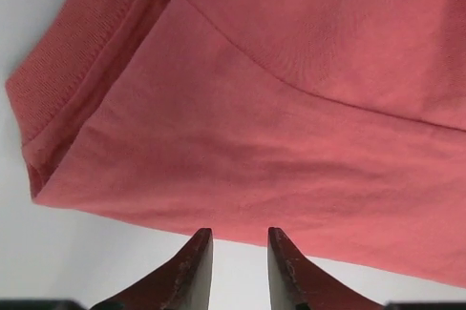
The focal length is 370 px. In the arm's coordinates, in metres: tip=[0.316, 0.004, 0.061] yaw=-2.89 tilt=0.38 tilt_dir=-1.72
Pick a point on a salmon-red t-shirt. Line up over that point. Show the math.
Salmon-red t-shirt: pixel (350, 104)
Going straight down, the gripper lands at: (229, 196)
Error right in the image ~ 0.057 m
Error up in the image ~ 0.039 m
Image right, in the arm's axes = (cos(yaw), sin(yaw)) = (cos(-2.89), sin(-2.89)) = (-0.969, -0.249)
Image up, in the arm's axes = (-sin(yaw), cos(yaw)) = (0.249, -0.969)
Move = error right * image right + error up * image up = 0.057 * (-0.969, -0.249) + 0.039 * (0.249, -0.969) = (-0.046, -0.052) m
New position = tip + move = (0.316, 0.004) + (-0.046, -0.052) = (0.270, -0.048) m
Distance to move = sqrt((-0.046)**2 + (-0.052)**2) = 0.069 m
Lined up to begin with (within 0.02 m)? 0.069 >= 0.02, so no
